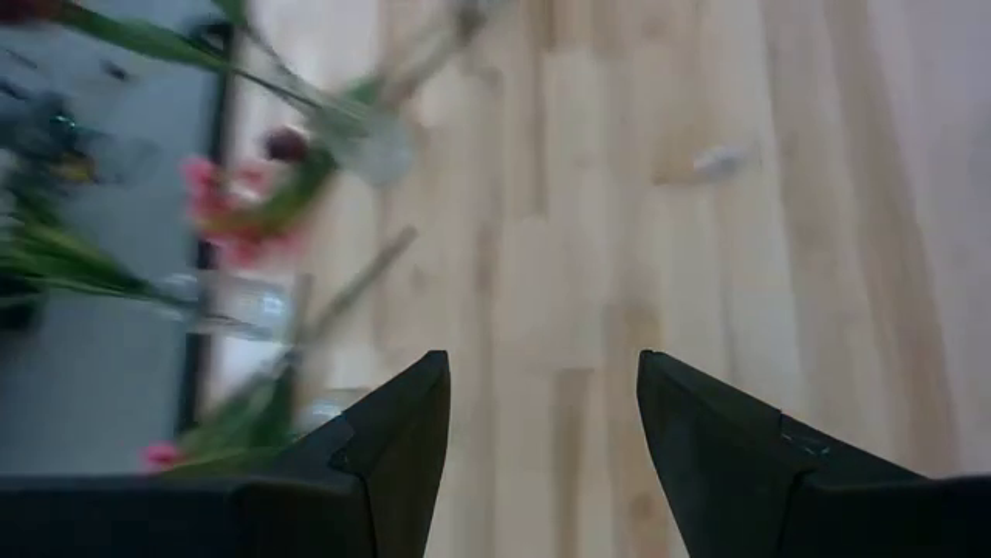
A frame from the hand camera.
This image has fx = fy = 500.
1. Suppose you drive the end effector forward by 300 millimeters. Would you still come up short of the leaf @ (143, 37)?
nope
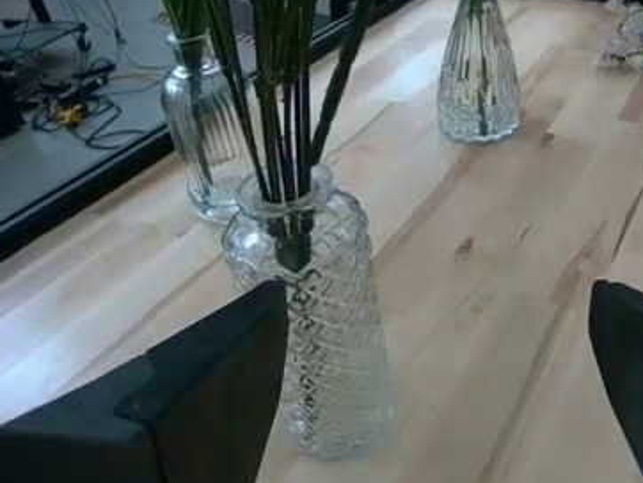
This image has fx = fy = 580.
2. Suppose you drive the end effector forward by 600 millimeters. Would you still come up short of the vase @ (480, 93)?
nope
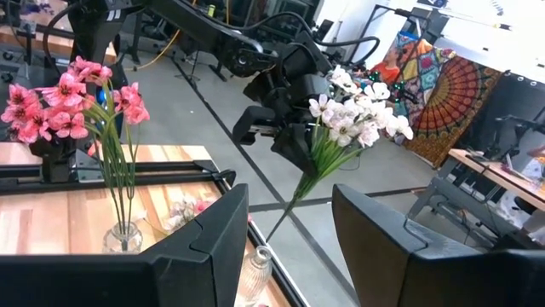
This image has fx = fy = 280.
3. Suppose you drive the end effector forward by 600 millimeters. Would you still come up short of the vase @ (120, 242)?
nope
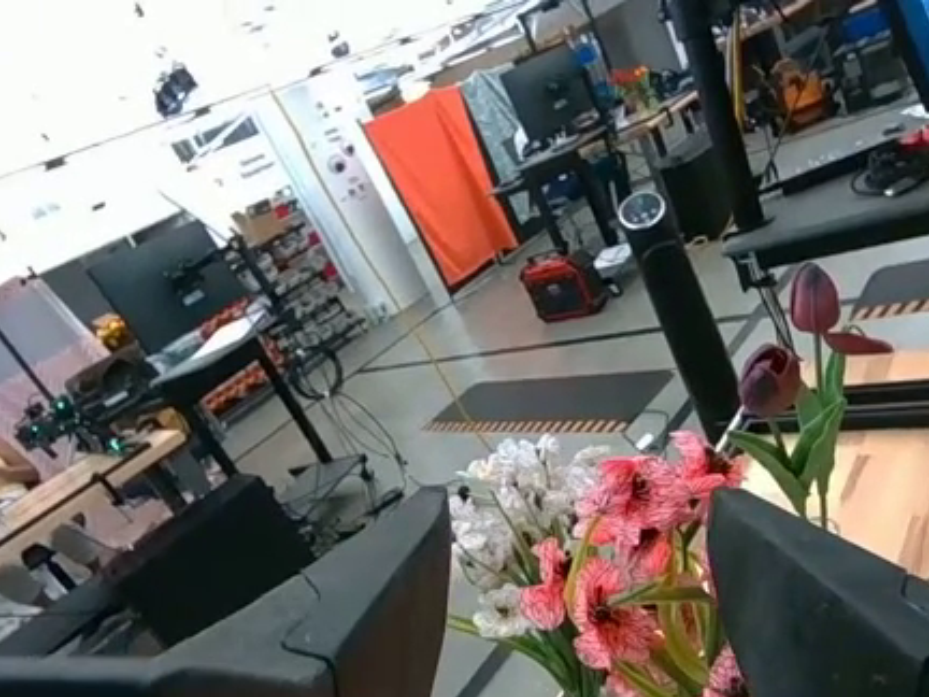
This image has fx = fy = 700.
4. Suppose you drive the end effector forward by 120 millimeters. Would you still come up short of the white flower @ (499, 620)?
yep
